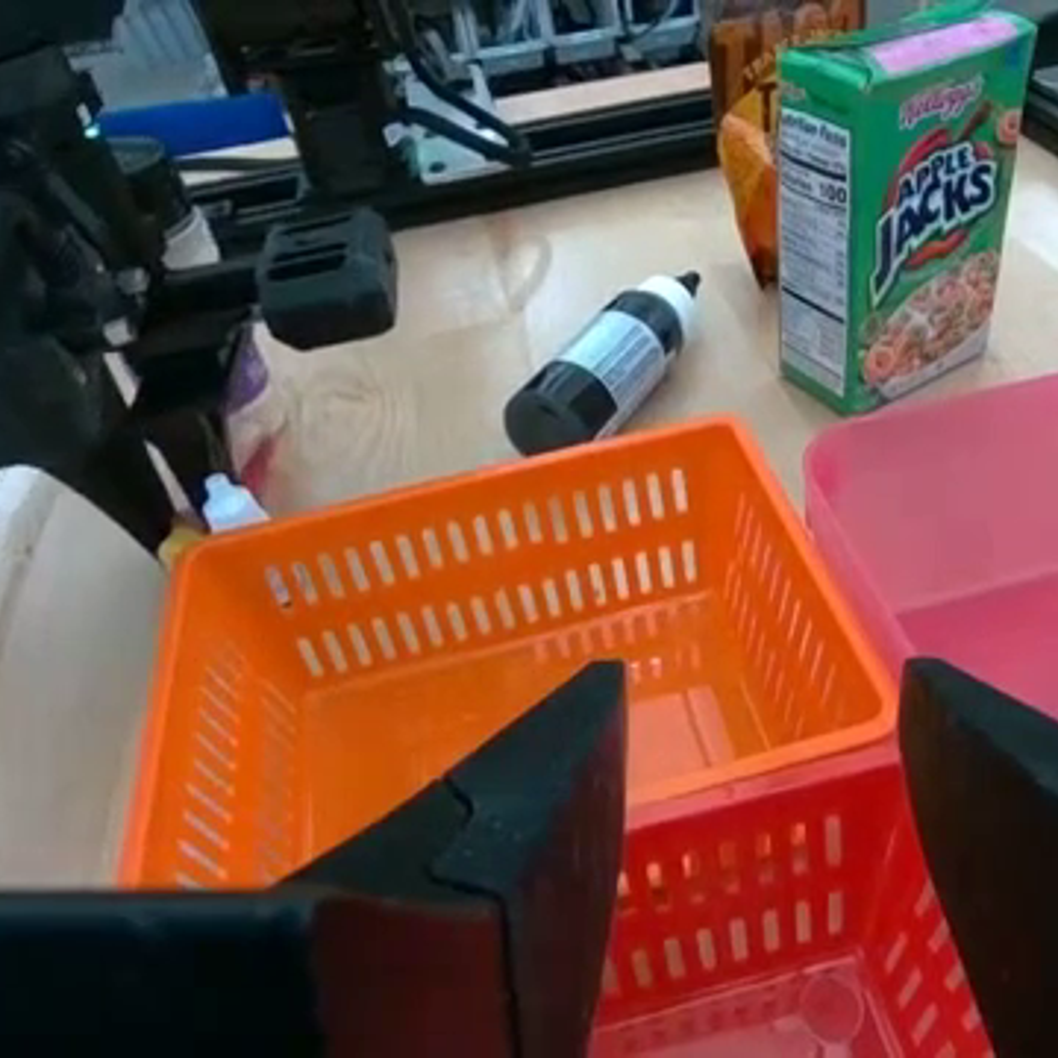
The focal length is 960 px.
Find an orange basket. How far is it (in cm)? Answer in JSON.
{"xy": [380, 618], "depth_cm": 26.9}
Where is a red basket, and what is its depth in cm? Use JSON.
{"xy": [786, 953], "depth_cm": 20.2}
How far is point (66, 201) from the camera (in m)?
0.24
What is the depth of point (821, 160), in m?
0.29
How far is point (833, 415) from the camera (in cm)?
35.6
